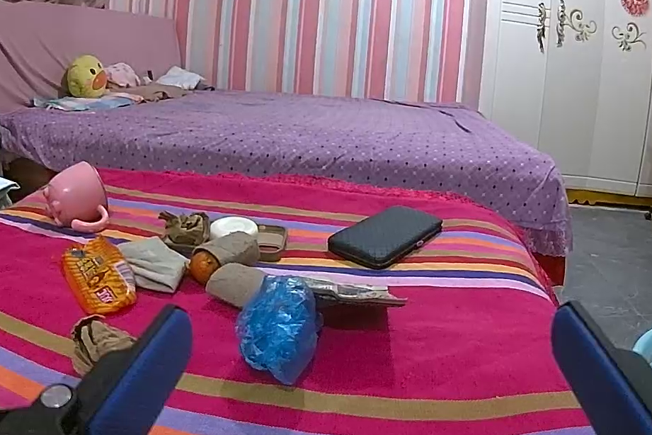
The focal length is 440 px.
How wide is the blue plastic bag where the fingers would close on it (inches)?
roughly 2.1 inches

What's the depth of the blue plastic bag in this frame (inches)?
Its depth is about 10.4 inches.

